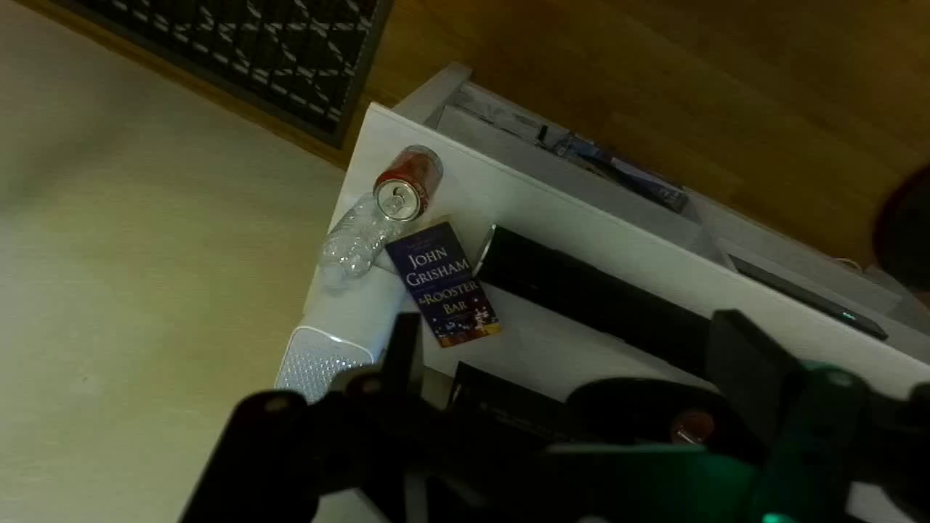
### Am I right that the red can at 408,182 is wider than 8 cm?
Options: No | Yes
No

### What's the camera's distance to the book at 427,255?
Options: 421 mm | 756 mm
756 mm

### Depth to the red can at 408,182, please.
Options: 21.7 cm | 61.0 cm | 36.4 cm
61.0 cm

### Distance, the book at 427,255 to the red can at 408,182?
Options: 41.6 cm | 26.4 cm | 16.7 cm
16.7 cm

